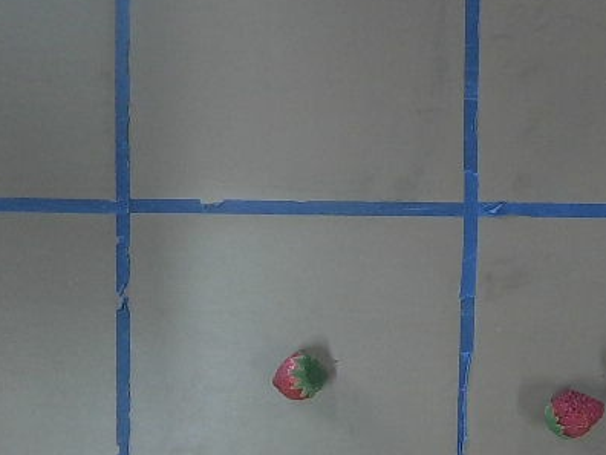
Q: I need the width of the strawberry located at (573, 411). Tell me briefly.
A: Around 3.2 cm, I'd say.
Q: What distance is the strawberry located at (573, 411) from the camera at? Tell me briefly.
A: Roughly 47.7 cm.
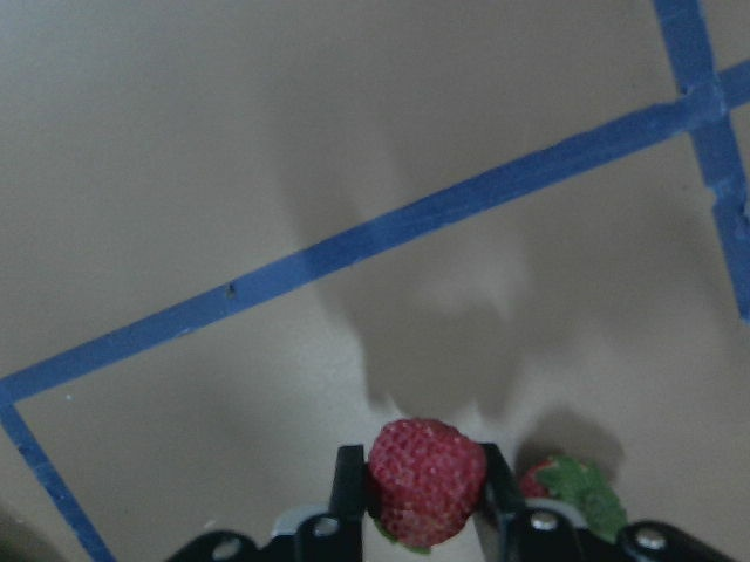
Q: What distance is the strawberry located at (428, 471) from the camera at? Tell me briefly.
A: Roughly 13.4 cm.
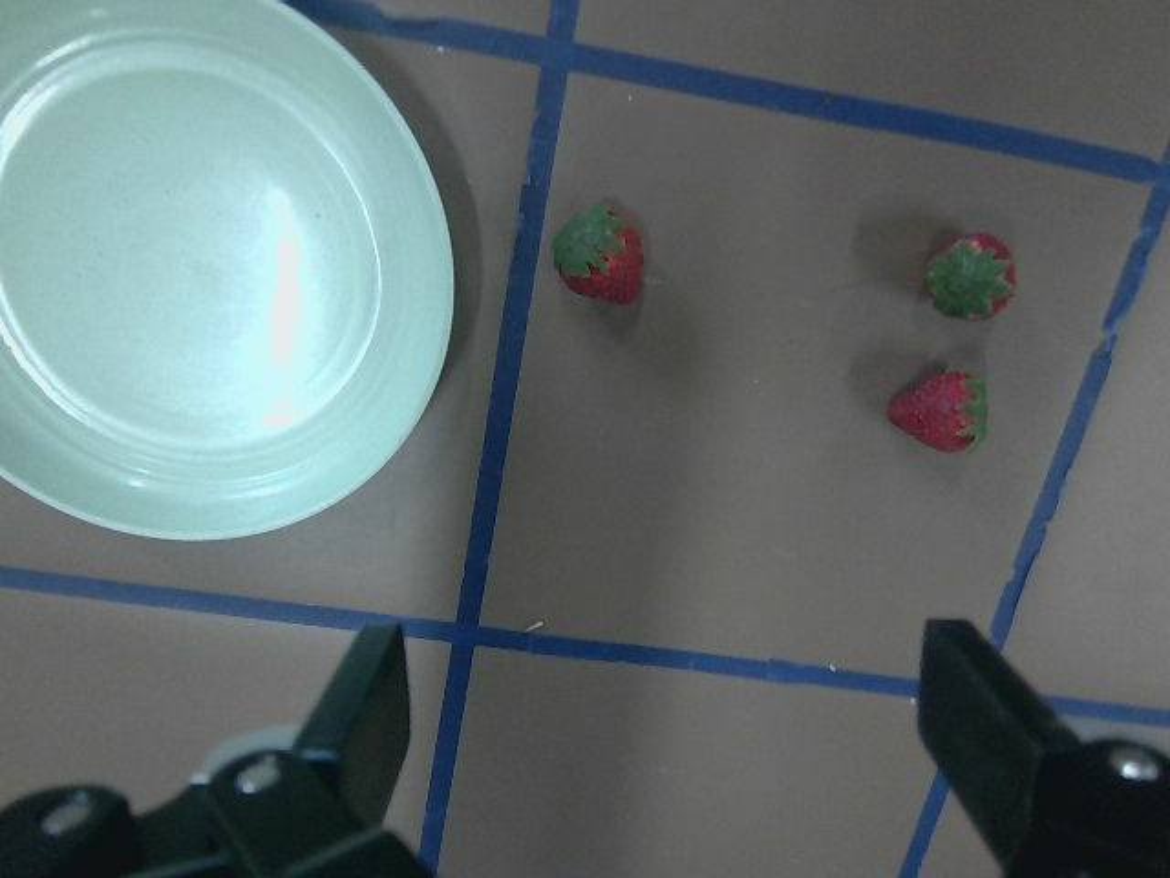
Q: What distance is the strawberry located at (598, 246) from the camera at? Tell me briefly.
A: Roughly 29.5 cm.
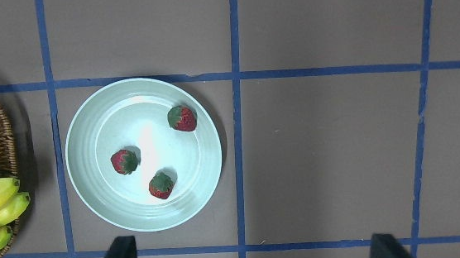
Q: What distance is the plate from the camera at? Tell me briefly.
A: Roughly 49.6 cm.
